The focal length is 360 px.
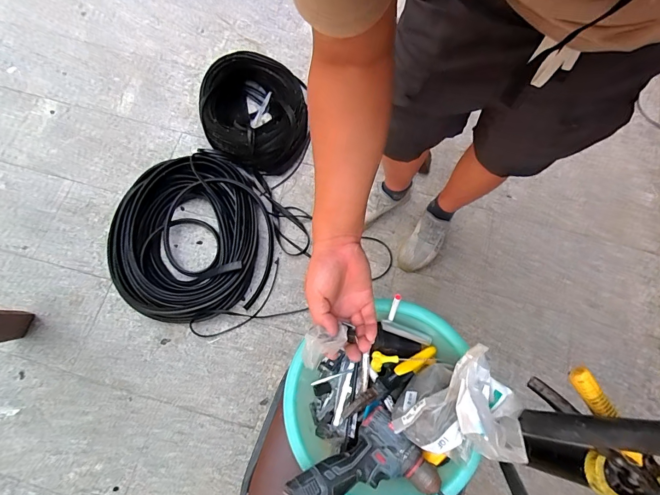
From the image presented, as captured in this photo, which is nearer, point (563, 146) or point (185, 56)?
point (563, 146)

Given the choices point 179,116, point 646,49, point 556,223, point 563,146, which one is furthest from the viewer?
point 179,116

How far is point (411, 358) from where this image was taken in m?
0.61

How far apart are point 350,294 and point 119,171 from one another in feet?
3.94

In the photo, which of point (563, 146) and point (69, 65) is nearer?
point (563, 146)

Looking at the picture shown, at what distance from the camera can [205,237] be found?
4.096 ft

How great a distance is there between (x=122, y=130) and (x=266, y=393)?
3.774 feet

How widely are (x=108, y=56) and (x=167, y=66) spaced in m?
0.28

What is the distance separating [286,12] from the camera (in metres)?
1.59

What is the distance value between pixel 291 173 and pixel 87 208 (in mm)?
751

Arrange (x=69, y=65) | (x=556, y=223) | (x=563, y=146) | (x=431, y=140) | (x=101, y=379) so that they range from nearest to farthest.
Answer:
(x=563, y=146), (x=431, y=140), (x=101, y=379), (x=556, y=223), (x=69, y=65)

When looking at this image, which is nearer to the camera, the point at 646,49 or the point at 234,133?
the point at 646,49

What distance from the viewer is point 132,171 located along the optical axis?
1.32 metres

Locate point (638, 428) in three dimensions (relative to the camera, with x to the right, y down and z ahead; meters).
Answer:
(0.307, 0.180, 0.358)

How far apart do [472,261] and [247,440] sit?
911 mm

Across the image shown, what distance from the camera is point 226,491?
1030mm

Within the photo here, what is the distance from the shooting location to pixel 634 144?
1.35 meters

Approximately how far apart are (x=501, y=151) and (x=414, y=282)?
55.2 centimetres

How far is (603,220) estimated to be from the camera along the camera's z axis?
50.30 inches

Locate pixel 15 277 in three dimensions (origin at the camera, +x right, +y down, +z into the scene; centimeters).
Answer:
(-107.7, 10.2, 123.4)

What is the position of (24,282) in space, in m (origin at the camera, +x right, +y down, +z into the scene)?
(-1.041, 0.118, 1.227)

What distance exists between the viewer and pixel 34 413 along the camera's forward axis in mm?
1104

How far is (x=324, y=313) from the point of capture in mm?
486
